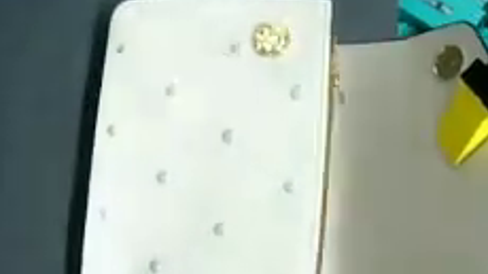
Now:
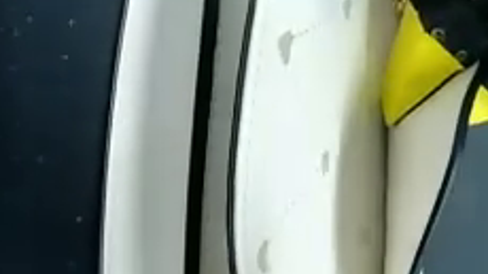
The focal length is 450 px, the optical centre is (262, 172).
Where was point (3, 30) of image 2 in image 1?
[22, 118]
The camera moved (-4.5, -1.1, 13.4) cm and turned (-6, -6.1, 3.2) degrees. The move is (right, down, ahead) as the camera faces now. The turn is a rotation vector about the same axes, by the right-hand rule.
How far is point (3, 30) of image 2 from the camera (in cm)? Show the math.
In image 1: (22, 118)
Lens distortion: too large to triangulate
Depth by eye ≈ 9.4 cm
